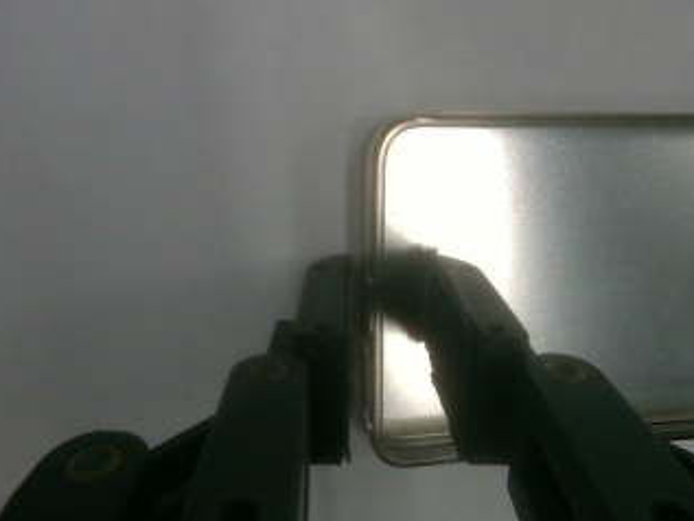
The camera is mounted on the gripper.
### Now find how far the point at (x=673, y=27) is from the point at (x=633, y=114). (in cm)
2.0 cm

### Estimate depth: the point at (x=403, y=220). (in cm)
10.9 cm

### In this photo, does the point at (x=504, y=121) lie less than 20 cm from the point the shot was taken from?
yes

